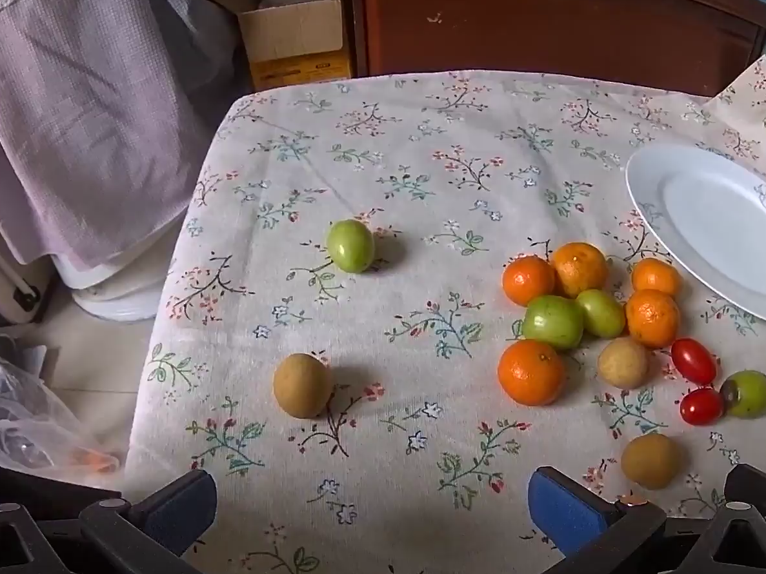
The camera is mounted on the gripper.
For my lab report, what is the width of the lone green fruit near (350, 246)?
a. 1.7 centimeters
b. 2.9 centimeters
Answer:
b. 2.9 centimeters
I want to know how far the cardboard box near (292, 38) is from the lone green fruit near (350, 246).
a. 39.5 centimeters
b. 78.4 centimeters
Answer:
a. 39.5 centimeters
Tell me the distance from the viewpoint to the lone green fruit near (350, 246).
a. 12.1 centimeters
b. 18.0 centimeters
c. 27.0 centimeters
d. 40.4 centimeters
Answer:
c. 27.0 centimeters
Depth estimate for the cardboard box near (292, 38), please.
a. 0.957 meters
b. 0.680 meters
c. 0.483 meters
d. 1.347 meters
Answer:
c. 0.483 meters
